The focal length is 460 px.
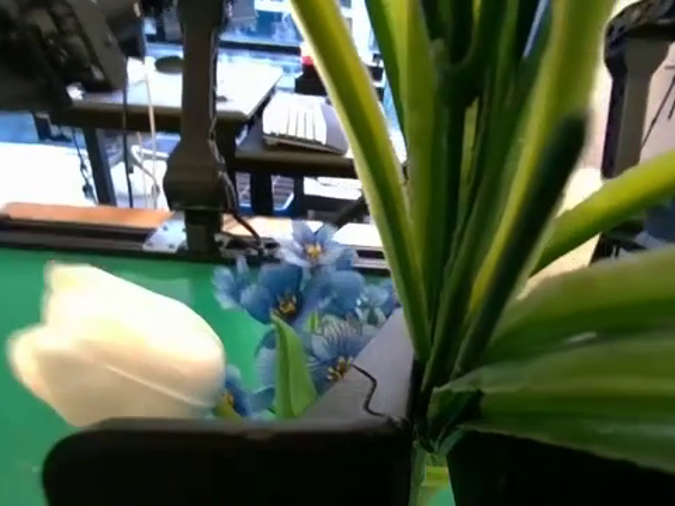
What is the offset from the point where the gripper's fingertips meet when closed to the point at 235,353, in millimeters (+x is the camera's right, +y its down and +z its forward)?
(-136, 97, 432)

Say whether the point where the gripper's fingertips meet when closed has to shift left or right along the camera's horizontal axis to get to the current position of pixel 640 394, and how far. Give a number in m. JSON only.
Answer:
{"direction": "right", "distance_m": 0.020}

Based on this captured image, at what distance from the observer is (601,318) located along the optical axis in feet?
0.212

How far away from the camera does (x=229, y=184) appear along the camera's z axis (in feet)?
2.209

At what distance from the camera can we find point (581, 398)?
0.194 ft

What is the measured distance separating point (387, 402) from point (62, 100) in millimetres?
290

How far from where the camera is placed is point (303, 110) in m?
1.281

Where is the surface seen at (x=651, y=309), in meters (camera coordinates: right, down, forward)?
(0.044, 0.008, 0.060)

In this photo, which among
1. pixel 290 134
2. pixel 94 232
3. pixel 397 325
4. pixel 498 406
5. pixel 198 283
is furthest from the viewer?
pixel 290 134

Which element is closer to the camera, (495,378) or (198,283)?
(495,378)

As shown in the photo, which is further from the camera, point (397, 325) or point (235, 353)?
point (235, 353)

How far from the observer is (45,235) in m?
0.737

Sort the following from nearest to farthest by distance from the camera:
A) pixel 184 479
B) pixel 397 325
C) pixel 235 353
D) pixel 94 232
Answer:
pixel 184 479 → pixel 397 325 → pixel 235 353 → pixel 94 232

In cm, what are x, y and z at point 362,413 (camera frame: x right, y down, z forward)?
(0.3, 2.2, 6.1)

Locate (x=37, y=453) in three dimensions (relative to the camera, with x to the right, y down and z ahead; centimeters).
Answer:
(-26.3, 17.7, 41.7)

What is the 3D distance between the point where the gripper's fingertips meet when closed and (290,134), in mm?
998

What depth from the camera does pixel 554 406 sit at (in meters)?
0.059

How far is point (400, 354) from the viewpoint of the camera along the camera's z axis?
0.264 feet

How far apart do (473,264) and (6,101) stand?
0.934 ft

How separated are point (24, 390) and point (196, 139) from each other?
35.5cm

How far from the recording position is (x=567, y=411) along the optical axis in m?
0.058

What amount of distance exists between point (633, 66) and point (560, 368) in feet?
2.059

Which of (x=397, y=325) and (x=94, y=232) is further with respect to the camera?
(x=94, y=232)

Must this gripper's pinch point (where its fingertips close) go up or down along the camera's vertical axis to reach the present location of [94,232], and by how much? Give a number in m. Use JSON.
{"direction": "up", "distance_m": 0.053}

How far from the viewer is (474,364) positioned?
7.5 centimetres

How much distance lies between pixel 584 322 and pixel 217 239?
0.698 meters

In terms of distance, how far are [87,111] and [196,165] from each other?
1.548 feet
